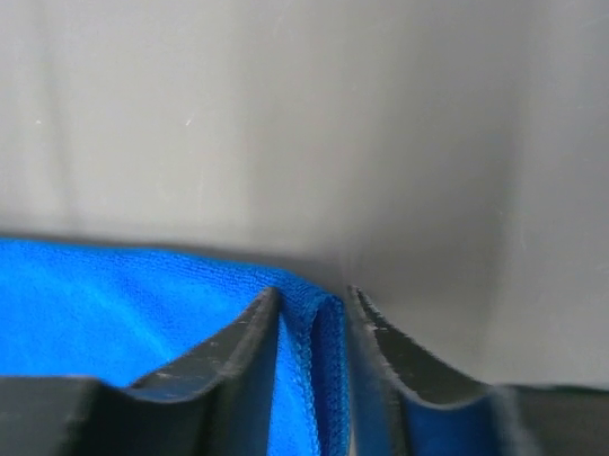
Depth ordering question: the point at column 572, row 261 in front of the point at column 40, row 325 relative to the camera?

Yes.

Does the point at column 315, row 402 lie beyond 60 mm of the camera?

Yes.

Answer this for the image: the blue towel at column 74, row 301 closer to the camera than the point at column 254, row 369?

No.

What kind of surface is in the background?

A plain, smooth grey surface

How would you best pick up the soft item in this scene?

Pinch it firmly by an edge or corner

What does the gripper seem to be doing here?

It seems to be pinching the corner of a piece of blue fabric, perhaps to move or fold it.

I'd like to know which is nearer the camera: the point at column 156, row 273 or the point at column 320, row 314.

It's the point at column 320, row 314.

